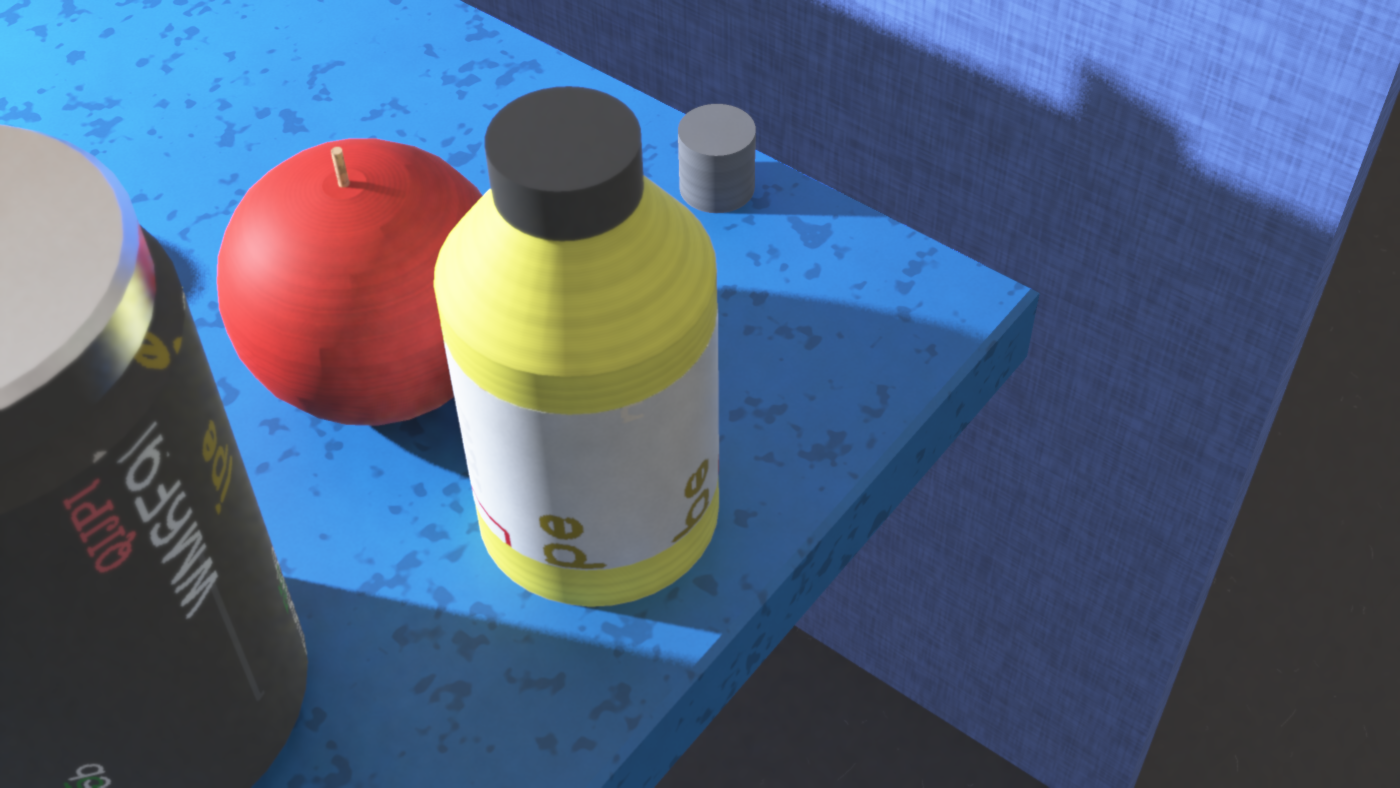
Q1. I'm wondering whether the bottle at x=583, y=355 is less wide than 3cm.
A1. no

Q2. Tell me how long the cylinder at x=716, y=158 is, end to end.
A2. It's 3.0cm long.

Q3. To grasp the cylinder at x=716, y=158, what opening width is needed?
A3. 2.1cm

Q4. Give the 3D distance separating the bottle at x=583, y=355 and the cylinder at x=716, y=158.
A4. Somewhere around 14.6cm.

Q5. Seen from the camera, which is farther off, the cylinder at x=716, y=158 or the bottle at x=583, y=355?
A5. The cylinder is deeper.

